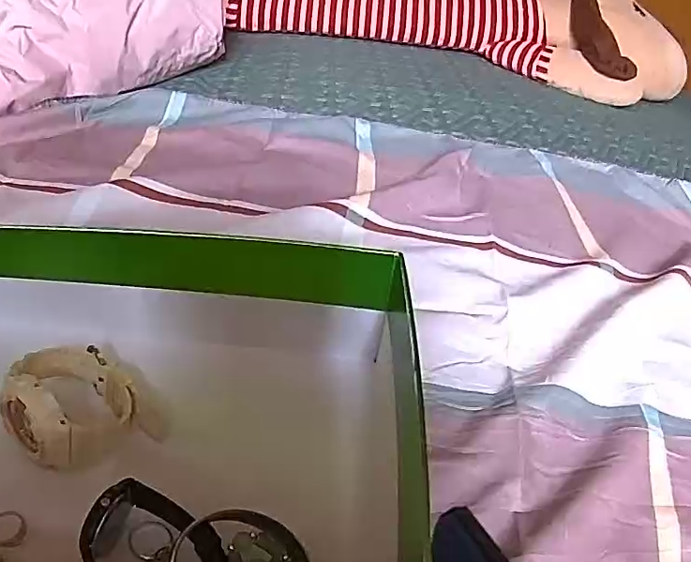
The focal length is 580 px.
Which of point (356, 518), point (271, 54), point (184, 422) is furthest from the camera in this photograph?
point (271, 54)

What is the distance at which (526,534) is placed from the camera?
0.767 feet

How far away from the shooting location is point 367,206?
0.431 m

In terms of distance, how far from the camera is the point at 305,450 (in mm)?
261

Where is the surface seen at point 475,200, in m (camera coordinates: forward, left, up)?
(0.477, -0.111, 0.068)

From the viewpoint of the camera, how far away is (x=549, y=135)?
65.8 cm

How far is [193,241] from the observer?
0.267 meters

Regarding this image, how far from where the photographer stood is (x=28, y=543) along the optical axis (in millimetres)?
197

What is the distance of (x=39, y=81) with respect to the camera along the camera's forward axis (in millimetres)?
531

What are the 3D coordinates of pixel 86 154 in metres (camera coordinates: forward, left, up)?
(0.481, 0.229, 0.122)

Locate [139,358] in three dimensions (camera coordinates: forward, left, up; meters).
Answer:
(0.290, 0.109, -0.041)

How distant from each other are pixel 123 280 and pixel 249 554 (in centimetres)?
15.4

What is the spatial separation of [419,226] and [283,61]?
1.461 feet

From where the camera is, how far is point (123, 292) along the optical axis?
0.282 m

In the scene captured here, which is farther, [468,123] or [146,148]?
[468,123]

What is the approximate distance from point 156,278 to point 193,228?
125 mm

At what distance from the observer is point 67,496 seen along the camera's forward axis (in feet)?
0.719

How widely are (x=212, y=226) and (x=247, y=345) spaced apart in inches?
5.14

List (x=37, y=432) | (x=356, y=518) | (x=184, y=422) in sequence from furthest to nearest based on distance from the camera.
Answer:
(x=184, y=422) → (x=356, y=518) → (x=37, y=432)

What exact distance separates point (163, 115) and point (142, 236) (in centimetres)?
33.3

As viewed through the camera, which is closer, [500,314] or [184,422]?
[184,422]

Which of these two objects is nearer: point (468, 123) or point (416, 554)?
point (416, 554)

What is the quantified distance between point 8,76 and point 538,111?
0.647 metres
